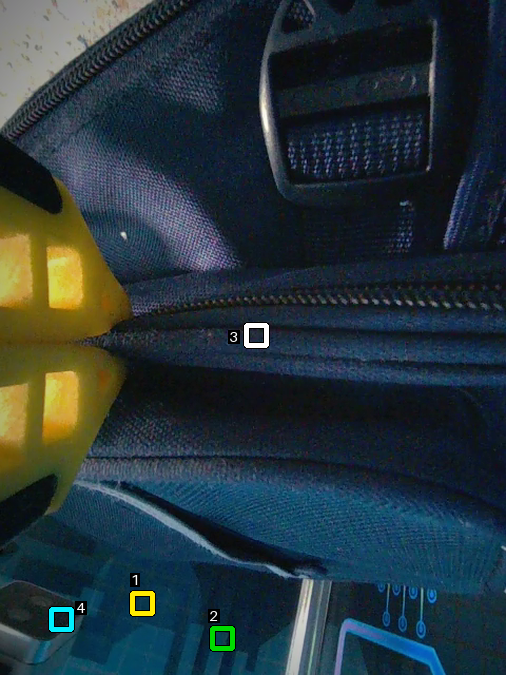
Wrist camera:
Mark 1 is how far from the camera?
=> About 0.667 m.
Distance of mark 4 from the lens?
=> Estimated at 0.191 m.
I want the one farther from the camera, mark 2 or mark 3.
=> Probably mark 2.
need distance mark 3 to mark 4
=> My estimate is 0.198 m.
